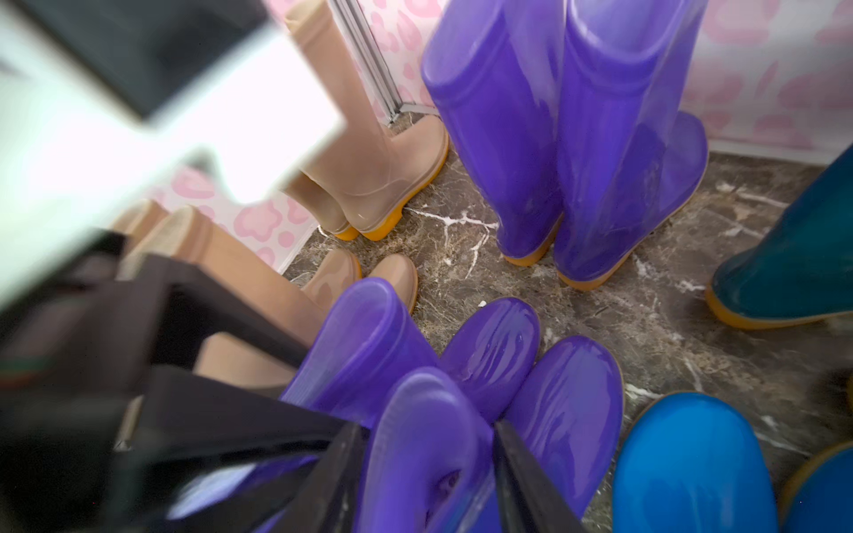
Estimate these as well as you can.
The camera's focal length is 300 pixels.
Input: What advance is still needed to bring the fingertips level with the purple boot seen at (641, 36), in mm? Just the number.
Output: 89
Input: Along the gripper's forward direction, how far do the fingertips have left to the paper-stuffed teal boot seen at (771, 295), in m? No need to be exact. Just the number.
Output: 0.14
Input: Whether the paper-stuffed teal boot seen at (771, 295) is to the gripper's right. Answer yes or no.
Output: Yes.
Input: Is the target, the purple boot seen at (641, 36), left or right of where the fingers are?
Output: right
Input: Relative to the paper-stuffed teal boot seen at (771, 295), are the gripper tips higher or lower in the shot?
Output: Lower.
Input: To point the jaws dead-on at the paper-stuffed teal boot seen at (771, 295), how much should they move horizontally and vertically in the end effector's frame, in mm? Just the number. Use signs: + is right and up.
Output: [267, -32]
